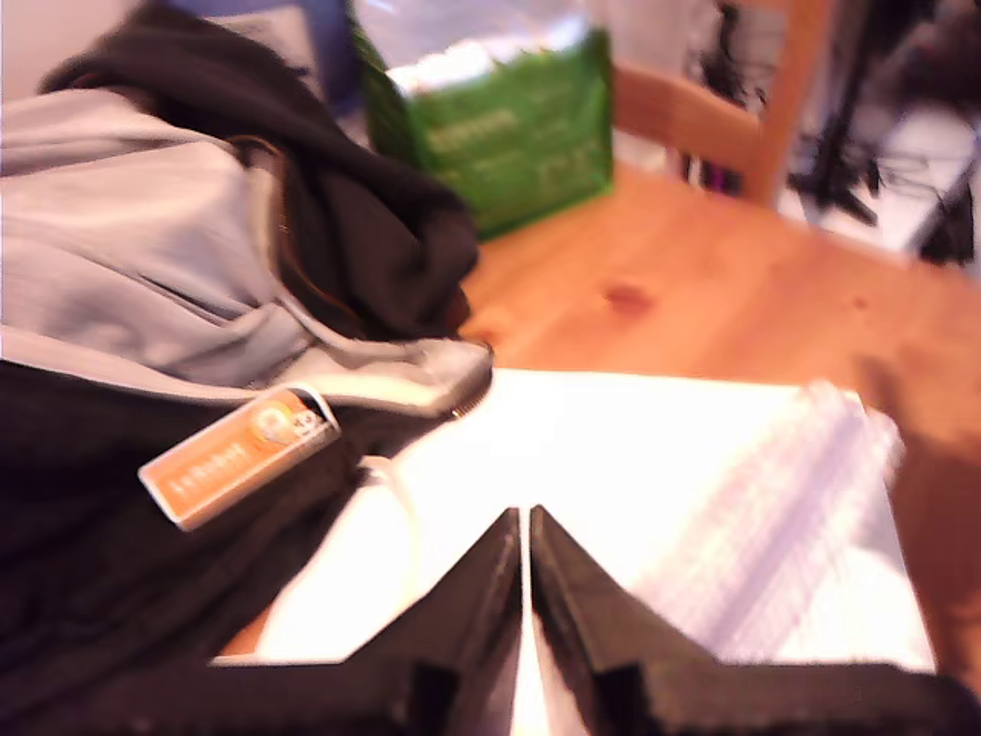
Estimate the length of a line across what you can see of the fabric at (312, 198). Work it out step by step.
Real size ~ 28.8 cm
Edge pixels: (106, 37), (463, 317)
Apparent size = sqrt((463 - 106)**2 + (317 - 37)**2) = 454 px
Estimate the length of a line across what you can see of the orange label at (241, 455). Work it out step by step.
Real size ~ 4.1 cm
Edge pixels: (220, 420), (259, 484)
Apparent size = sqrt((259 - 220)**2 + (484 - 420)**2) = 75 px
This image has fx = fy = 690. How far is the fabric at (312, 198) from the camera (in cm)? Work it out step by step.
Distance from the camera = focal length * real size / apparent size = 690 * 28.8 / 454 = 43.8 cm
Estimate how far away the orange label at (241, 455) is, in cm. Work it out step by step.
Distance from the camera = focal length * real size / apparent size = 690 * 4.1 / 75 = 37.7 cm
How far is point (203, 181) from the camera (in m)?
0.379
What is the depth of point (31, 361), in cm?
32.1
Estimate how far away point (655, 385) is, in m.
0.425
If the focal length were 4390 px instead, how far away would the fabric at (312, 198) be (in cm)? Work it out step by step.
Distance from the camera = focal length * real size / apparent size = 4390 * 28.8 / 454 = 278.5 cm
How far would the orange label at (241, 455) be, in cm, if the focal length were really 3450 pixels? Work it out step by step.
Distance from the camera = focal length * real size / apparent size = 3450 * 4.1 / 75 = 188.6 cm
